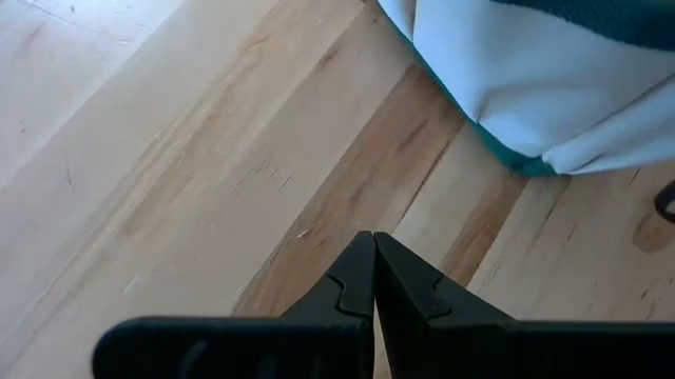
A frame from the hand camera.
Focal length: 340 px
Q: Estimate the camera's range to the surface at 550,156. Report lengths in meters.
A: The depth is 0.148 m.
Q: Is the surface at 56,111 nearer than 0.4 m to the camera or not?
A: Yes.
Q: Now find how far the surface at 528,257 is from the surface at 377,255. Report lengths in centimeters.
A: Roughly 12.0 cm.
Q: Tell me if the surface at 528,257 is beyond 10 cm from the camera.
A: Yes.
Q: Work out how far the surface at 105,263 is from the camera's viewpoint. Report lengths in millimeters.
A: Somewhere near 168 mm.
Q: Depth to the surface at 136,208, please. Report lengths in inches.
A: Depth: 6.9 in.
